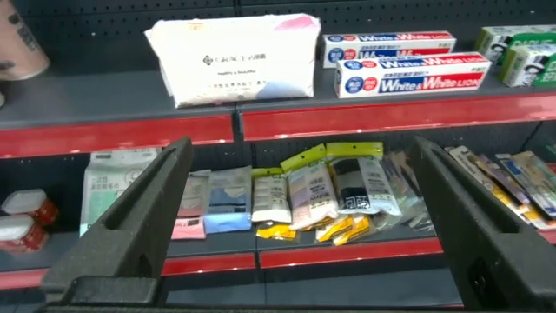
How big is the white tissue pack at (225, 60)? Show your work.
Actual size: about 20.1 cm
Opposite edges: (159, 64), (314, 56)
Size in pixels = sqrt((314 - 159)^2 + (64 - 56)^2) = 155 px
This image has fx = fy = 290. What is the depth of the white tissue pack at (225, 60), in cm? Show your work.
Distance = focal length * actual size / size in pixels = 290 * 20.1 / 155 = 37.6 cm
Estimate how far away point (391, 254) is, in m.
0.713
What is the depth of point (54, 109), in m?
0.428
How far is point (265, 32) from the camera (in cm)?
36.1
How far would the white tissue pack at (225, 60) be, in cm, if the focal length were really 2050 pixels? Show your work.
Distance = focal length * actual size / size in pixels = 2050 * 20.1 / 155 = 265.8 cm
